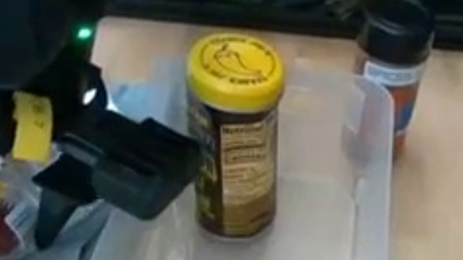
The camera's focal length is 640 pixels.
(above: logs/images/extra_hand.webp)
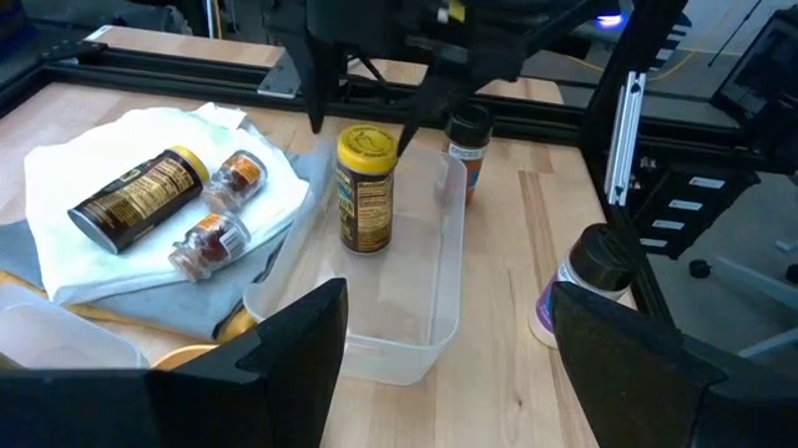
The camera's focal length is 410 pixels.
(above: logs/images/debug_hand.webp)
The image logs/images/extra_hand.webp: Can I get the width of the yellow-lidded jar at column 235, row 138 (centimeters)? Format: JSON {"value_cm": 4.3}
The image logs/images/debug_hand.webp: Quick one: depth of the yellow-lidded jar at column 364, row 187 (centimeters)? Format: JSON {"value_cm": 32.2}
